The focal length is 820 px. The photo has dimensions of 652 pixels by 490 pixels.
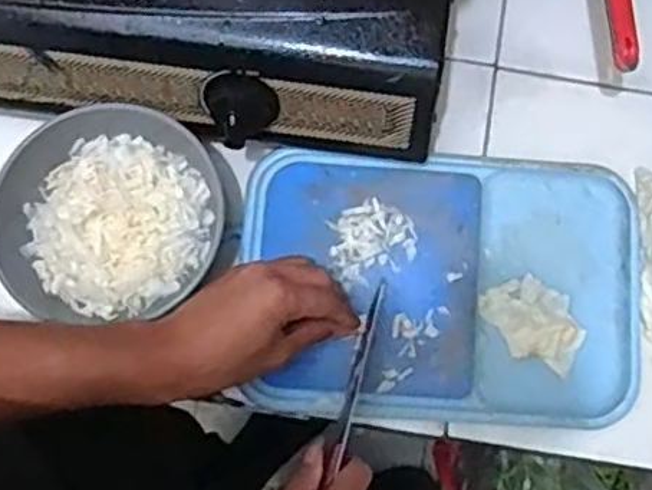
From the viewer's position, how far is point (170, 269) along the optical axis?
619 millimetres

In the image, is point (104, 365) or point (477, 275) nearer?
point (104, 365)

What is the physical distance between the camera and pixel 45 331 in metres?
0.52

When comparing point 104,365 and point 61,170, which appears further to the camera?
point 61,170

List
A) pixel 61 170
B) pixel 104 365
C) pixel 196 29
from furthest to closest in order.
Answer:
pixel 61 170, pixel 196 29, pixel 104 365

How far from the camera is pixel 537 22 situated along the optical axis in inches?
26.52

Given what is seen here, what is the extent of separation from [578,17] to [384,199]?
9.31 inches

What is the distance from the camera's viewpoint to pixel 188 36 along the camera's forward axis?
56.9 centimetres

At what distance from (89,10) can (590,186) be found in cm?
39.7

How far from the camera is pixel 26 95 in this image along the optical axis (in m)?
0.62

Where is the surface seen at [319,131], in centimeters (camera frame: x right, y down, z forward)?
(-0.4, -8.5, 61.1)

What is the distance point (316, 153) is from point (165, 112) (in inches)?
4.57

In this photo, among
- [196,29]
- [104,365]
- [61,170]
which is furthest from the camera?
[61,170]

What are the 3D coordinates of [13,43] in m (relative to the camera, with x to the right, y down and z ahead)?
(-0.216, -0.141, 0.585)

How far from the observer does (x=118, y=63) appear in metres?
0.59

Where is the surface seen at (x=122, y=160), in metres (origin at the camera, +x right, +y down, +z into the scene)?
(-0.150, -0.065, 0.629)

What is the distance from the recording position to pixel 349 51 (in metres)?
0.56

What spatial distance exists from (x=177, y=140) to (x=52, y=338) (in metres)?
0.19

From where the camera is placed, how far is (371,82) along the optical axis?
0.57 meters

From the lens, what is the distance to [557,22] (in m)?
0.67

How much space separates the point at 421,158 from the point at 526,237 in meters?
0.10

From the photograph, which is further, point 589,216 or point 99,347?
point 589,216

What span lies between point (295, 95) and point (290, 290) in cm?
14.1
